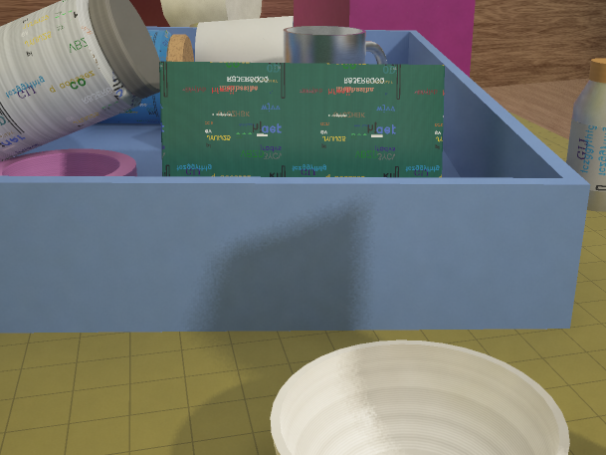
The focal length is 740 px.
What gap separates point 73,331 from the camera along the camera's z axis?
0.362 m

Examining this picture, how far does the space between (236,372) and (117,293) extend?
7.2 centimetres

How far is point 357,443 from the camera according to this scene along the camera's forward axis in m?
0.268

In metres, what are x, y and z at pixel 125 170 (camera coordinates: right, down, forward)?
(-0.120, -0.039, 0.514)

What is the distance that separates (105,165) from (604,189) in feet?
1.179

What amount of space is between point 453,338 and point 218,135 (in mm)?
184

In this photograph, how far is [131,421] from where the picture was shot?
0.971 ft

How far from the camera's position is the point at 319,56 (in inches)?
24.79

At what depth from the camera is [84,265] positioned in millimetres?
349

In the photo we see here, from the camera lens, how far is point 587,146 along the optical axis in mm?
505

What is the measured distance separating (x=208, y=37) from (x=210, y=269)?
0.485 meters

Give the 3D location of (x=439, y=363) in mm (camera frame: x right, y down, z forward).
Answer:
(51, 51, 276)

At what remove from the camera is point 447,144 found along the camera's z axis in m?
0.637

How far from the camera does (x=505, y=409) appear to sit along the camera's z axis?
259 millimetres

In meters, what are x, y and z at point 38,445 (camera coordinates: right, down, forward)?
(-0.098, 0.081, 0.283)

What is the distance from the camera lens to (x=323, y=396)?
0.875ft
